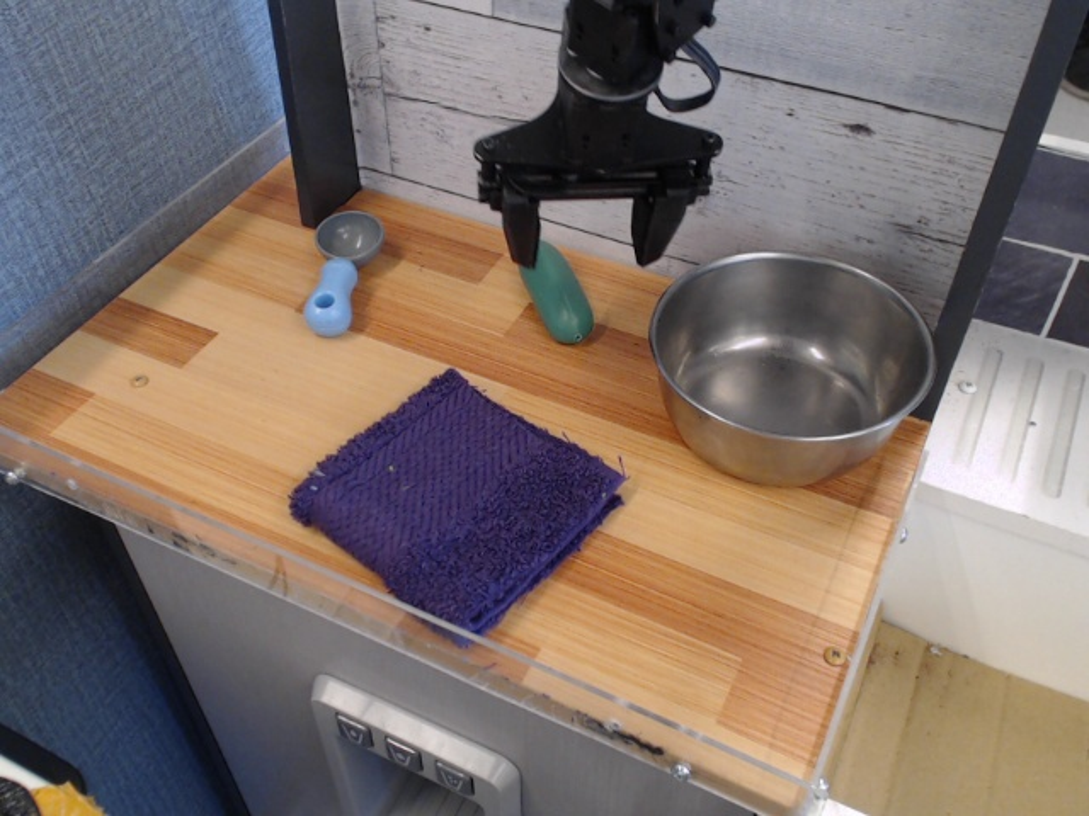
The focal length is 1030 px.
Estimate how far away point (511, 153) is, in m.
0.423
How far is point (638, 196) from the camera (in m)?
0.450
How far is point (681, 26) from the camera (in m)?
0.368
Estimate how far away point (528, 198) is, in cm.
43.3
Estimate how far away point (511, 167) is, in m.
0.434
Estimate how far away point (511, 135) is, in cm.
42.8
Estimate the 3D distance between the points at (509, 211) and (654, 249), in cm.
7.3
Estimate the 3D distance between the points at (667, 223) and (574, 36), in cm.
10.3
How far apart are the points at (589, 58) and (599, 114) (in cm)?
2.4
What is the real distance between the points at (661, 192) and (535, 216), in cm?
5.5
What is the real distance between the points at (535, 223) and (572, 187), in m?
0.022
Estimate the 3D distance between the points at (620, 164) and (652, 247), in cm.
5.6
